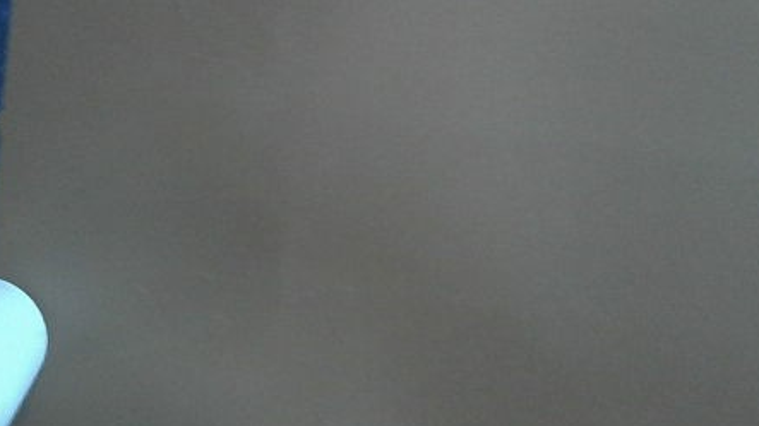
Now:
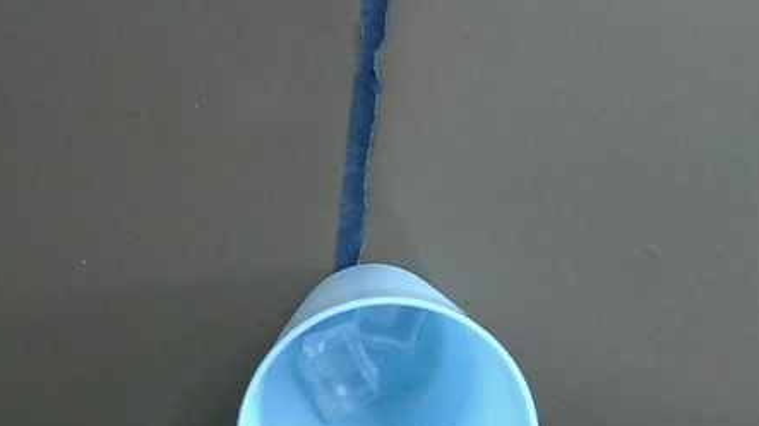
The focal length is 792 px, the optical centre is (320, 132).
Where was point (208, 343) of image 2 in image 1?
out of view
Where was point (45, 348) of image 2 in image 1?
out of view
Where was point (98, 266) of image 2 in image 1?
out of view
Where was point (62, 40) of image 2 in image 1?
out of view
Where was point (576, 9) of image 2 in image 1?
[145, 89]
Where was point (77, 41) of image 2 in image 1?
out of view
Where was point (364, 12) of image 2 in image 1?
out of view
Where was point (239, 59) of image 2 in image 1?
out of view
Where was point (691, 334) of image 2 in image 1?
[233, 338]
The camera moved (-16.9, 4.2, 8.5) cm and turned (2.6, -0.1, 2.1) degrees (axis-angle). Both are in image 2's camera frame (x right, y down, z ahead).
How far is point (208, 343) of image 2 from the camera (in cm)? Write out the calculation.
Match in image 1: out of view, so can't triangulate
Estimated depth ≈ 28.7 cm
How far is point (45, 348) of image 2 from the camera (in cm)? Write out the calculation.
Match in image 1: out of view, so can't triangulate
Estimated depth ≈ 28.9 cm
